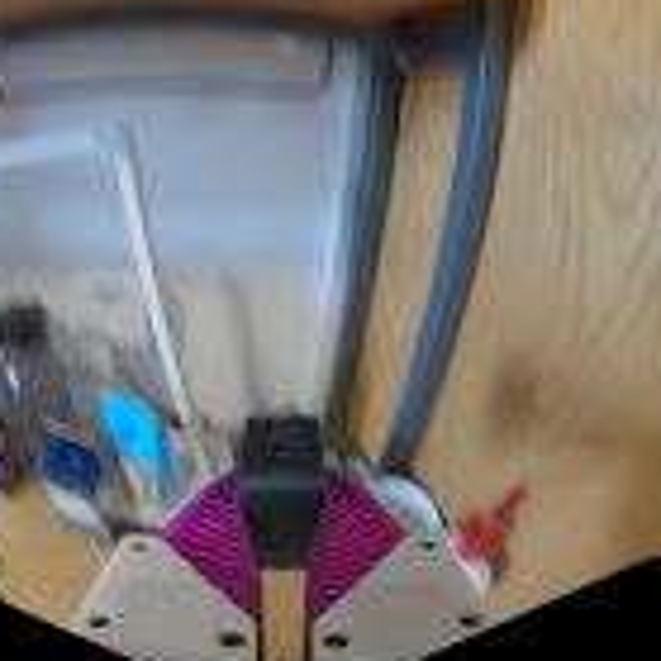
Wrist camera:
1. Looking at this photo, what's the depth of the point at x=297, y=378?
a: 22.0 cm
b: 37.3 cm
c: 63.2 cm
c
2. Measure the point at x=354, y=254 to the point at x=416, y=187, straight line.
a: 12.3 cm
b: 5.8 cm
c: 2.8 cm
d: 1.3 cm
a
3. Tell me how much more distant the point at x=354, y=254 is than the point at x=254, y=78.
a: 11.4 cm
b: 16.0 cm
a
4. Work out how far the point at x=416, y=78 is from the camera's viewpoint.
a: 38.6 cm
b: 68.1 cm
a
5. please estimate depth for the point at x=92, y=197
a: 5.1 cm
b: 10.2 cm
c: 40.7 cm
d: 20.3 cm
c
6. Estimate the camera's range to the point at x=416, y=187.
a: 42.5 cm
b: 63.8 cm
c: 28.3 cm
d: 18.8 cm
a
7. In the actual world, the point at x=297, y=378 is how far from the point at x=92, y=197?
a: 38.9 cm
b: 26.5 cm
a
